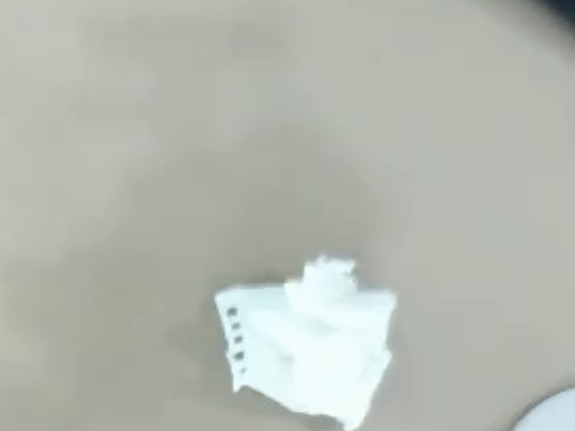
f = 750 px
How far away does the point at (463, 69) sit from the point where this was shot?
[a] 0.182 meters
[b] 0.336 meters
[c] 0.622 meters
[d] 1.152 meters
[b]
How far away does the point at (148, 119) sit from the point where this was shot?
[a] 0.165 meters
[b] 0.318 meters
[b]
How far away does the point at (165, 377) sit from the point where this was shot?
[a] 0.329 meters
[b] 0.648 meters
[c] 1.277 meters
[a]
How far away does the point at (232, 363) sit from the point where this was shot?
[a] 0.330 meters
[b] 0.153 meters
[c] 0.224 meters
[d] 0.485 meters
[a]
